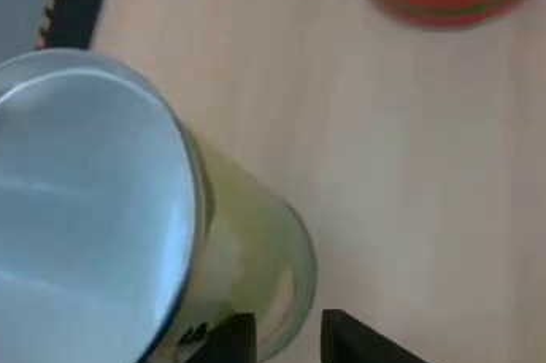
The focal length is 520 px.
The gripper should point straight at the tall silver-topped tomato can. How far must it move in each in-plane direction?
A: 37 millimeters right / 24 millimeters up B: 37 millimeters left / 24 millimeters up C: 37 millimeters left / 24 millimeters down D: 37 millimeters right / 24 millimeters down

B

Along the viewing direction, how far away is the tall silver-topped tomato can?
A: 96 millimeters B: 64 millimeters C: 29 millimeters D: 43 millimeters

A

